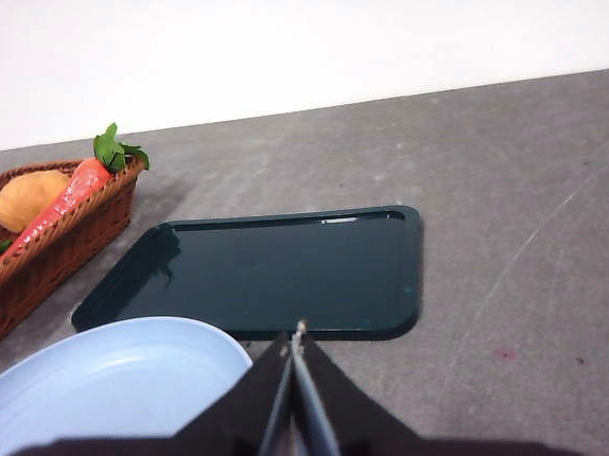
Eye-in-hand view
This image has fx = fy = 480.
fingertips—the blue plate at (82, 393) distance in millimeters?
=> 239 mm
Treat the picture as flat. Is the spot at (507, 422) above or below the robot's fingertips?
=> below
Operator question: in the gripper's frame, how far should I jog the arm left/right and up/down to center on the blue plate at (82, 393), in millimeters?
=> 136 mm to the left, 124 mm down
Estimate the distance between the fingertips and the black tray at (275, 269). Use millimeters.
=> 263 mm
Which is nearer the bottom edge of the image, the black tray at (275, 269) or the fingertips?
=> the fingertips
